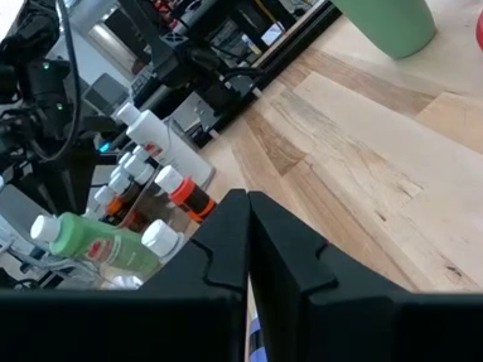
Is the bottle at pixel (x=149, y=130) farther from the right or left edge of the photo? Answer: right
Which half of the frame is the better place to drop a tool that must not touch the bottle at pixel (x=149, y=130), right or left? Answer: right
